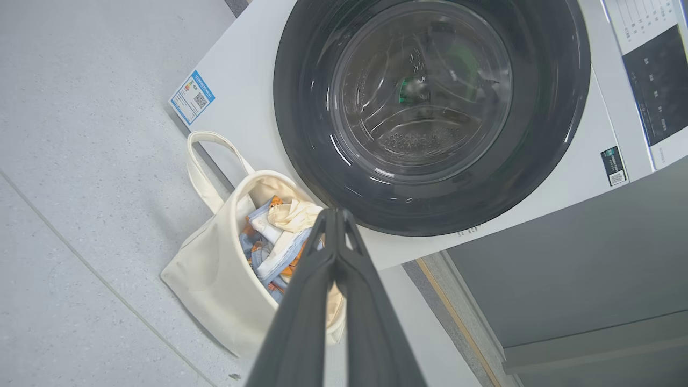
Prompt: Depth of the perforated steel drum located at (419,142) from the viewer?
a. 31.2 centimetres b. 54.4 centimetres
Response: b

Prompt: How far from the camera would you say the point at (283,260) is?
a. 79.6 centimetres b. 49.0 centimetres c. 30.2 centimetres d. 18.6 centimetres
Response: b

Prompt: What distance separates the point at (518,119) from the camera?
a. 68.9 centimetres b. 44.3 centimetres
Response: b

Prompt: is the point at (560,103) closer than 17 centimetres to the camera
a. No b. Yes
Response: a

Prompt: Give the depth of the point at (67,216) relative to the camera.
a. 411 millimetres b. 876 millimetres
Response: a

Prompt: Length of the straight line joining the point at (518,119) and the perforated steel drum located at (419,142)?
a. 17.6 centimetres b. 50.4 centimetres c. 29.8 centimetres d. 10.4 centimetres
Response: a

